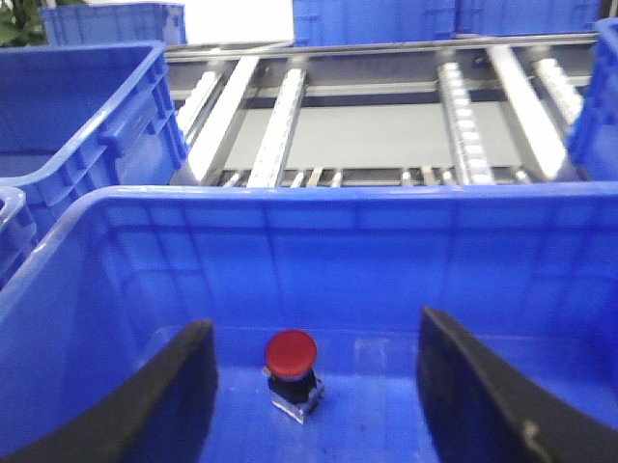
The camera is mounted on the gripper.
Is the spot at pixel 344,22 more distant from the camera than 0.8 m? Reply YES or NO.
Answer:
YES
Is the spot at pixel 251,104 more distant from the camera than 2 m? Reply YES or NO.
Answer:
NO
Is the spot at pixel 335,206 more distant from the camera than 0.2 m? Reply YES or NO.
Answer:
YES
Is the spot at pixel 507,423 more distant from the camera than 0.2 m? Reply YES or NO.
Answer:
NO
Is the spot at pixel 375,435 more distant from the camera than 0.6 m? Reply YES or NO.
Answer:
NO
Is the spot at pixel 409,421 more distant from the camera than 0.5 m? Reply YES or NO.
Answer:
NO
